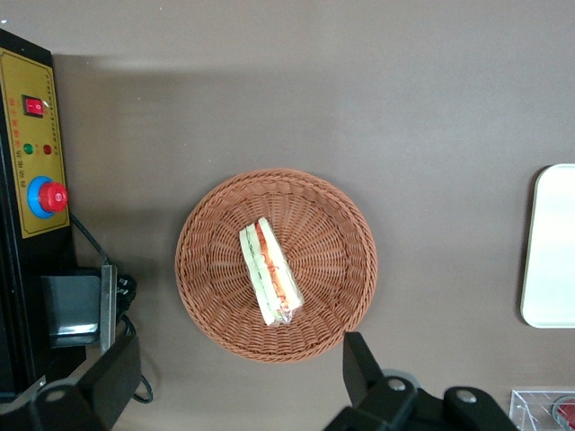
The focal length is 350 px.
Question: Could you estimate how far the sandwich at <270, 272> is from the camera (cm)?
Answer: 46.8 cm.

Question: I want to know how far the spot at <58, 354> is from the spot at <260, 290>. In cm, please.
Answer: 31.5 cm.

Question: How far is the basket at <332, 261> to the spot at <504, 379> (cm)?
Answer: 36.6 cm.

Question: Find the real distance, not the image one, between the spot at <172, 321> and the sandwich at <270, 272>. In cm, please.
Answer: 22.9 cm.

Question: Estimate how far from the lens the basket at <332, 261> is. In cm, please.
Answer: 54.8 cm.

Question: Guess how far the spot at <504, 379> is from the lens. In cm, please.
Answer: 59.1 cm.

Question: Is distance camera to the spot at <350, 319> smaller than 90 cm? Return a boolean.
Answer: True

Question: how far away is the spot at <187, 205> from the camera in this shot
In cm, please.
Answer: 54.6 cm.

